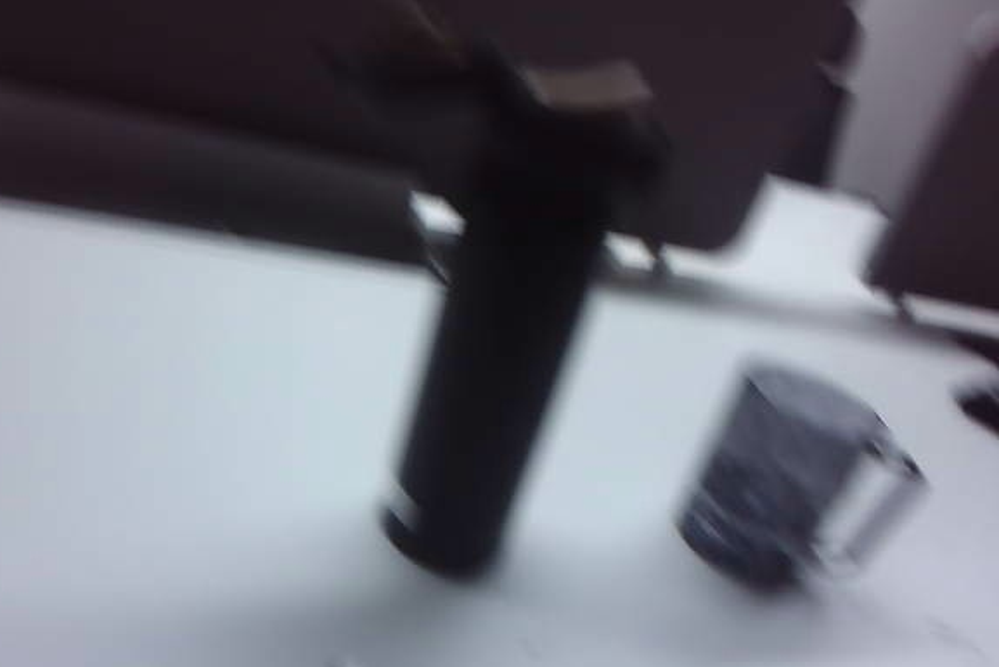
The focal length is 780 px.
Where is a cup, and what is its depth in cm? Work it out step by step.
Location: (776, 475)
Edge pixels: (744, 586), (851, 396)
Apparent span = √((851 - 744)² + (586 - 396)²) = 218 px
Physical span ≈ 11.8 cm
Distance = focal length · physical span / apparent span = 780 · 11.8 / 218 = 42.2 cm
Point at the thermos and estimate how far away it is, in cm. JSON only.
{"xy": [499, 356], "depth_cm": 31.5}
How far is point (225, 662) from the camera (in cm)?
29.1
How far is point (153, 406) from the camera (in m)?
0.414
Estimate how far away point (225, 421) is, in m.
0.420
